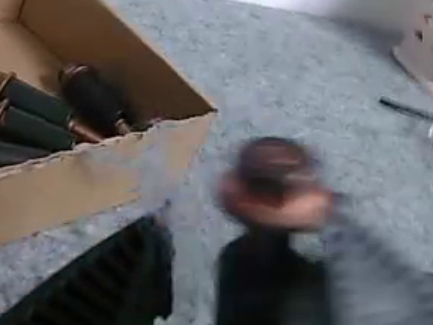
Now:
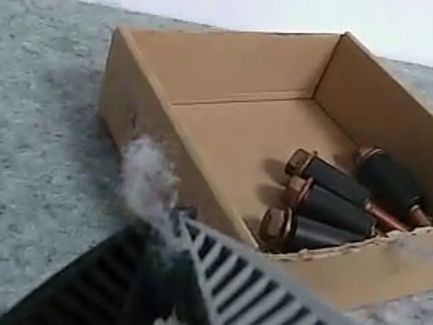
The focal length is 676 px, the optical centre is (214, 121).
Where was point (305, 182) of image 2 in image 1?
[0, 105]
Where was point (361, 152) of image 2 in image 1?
[65, 71]
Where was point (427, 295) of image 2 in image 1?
[131, 204]
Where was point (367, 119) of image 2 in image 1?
[73, 38]
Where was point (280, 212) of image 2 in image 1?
out of view
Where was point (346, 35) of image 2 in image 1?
out of view
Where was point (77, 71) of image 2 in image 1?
out of view
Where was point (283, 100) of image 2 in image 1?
out of view
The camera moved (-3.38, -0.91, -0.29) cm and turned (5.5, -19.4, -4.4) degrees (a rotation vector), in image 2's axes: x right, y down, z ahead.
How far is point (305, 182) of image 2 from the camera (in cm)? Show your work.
In image 1: (0, 105)
Lens distortion: small
Corrected for the turn = (0, 105) rotated by (-5.5, 19.4, 4.4) degrees = (235, 163)
Shift in x = 235 - 305 = -70 px
Pixels from centre = 235 - 214 = 21 px
Depth = (focal length * move right - pixels from centre * move ahead) / shift = (676 * (-3.38) - 21 * (-0.29)) / (-70) = (-2284.88 - (-6.09)) / (-70) = -2278.79 / (-70) = 32.6 cm
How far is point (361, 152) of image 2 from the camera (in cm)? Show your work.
In image 1: (65, 71)
Lens distortion: small
Corrected for the turn = (65, 71) rotated by (-5.5, 19.4, 4.4) degrees = (298, 135)
Shift in x = 298 - 361 = -63 px
Pixels from centre = 298 - 214 = 84 px
Depth = (focal length * move right - pixels from centre * move ahead) / shift = (676 * (-3.38) - 84 * (-0.29)) / (-63) = (-2284.88 - (-24.36)) / (-63) = -2260.52 / (-63) = 35.9 cm
